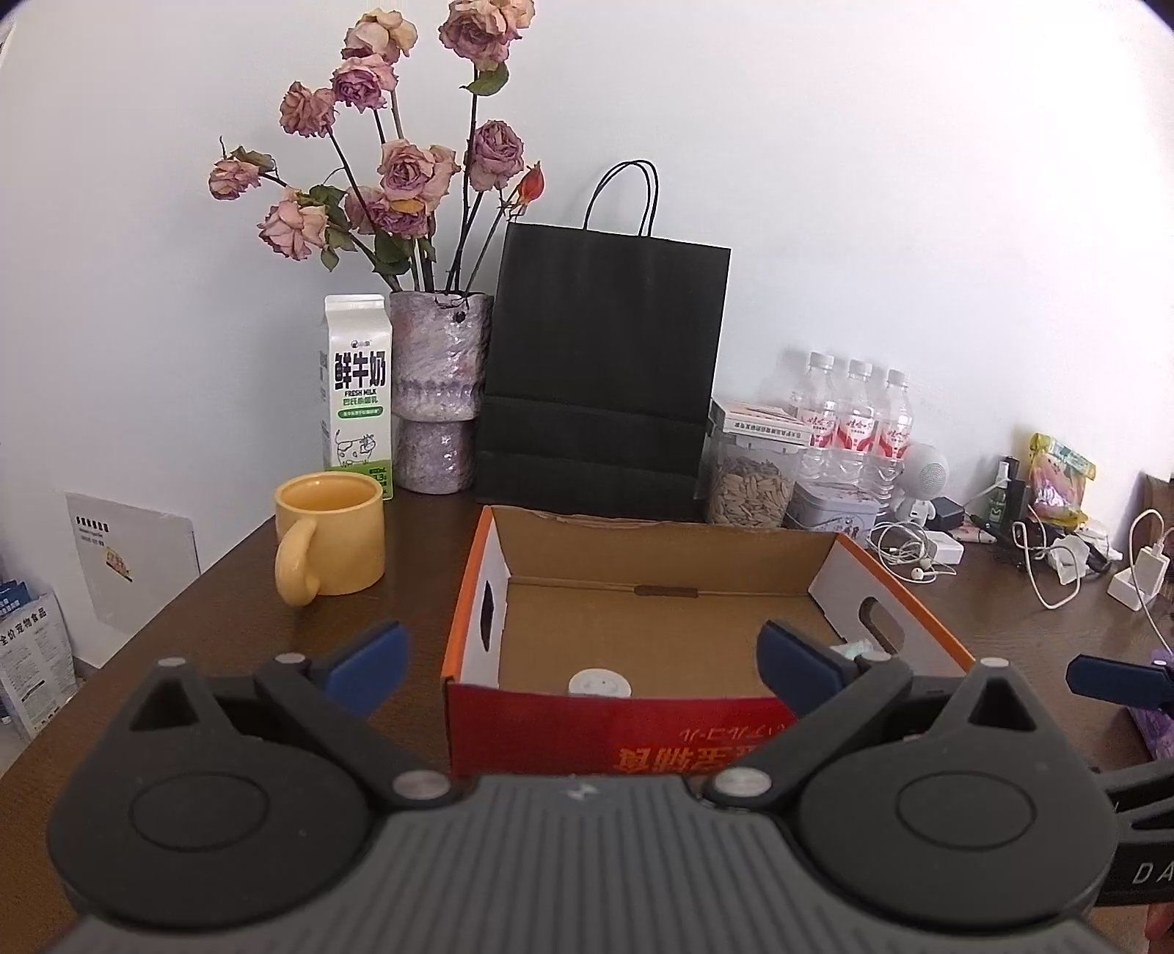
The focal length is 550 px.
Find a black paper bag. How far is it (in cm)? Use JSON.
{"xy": [601, 362], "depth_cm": 59.5}
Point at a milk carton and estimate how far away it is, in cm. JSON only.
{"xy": [356, 352], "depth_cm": 53.6}
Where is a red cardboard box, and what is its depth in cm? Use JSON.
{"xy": [666, 607], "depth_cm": 46.0}
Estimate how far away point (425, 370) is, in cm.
58.4
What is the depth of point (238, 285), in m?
0.667
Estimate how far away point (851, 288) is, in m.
0.652
